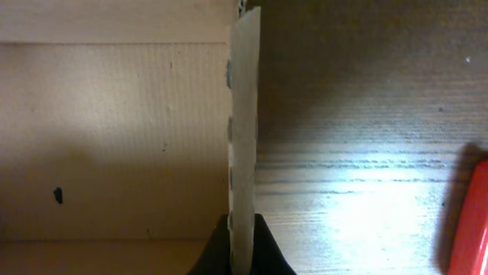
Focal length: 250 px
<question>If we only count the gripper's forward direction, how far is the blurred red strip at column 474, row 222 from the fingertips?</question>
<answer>51 mm</answer>
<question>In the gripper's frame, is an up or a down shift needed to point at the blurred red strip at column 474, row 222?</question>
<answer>Down</answer>
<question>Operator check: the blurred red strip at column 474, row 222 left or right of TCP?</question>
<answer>Right</answer>
